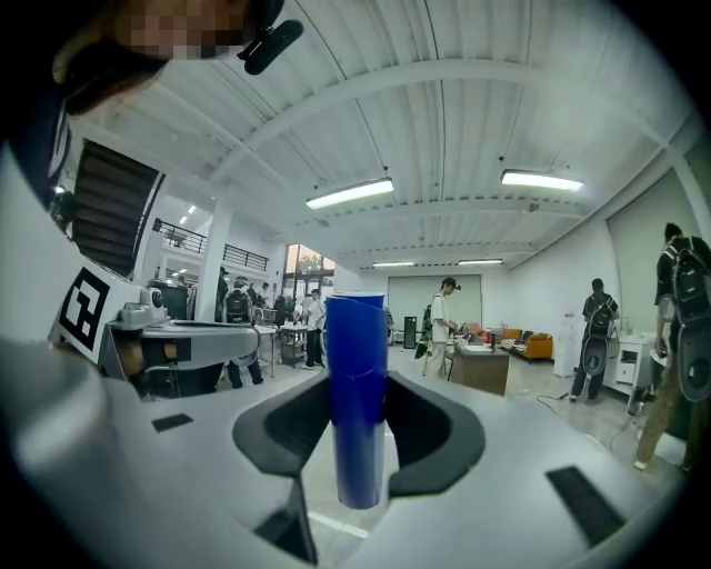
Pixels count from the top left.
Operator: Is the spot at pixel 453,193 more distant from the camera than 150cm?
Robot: yes
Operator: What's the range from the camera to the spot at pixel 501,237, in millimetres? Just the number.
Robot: 3300
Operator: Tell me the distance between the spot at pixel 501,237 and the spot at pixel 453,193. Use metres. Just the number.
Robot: 2.318
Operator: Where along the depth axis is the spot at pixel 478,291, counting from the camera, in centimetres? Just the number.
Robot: 509.7
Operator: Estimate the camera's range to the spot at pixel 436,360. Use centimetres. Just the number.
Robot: 216.4
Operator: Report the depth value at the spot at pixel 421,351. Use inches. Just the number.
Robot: 93.8
